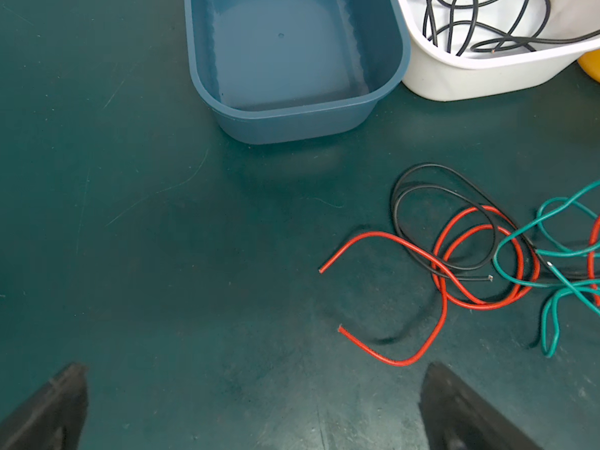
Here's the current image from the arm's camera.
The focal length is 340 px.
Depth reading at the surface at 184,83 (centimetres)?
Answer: 30.5 centimetres
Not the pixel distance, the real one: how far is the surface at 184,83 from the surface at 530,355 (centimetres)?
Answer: 34.3 centimetres
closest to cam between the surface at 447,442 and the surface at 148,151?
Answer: the surface at 447,442
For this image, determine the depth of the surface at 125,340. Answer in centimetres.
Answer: 24.9 centimetres
